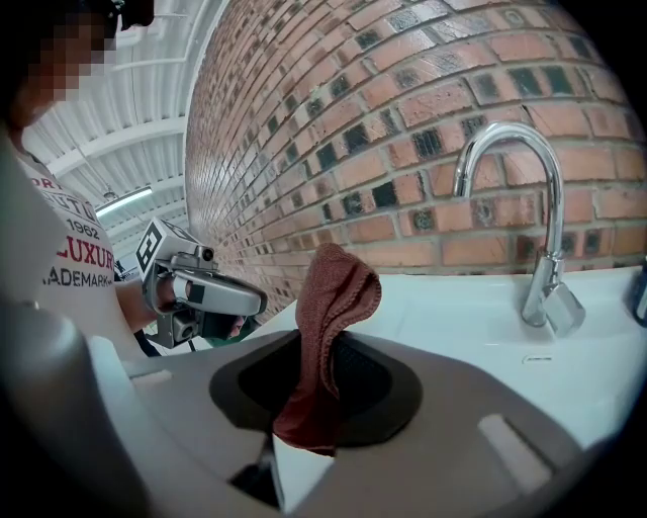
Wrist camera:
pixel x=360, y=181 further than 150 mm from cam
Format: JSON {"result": true}
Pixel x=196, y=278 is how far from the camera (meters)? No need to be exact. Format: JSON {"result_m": 0.13}
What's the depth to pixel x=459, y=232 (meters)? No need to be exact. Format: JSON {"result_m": 0.20}
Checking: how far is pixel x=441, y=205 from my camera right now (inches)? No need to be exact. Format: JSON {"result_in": 8}
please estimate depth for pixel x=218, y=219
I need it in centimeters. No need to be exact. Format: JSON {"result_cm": 108}
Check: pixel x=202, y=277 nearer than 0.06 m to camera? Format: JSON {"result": false}
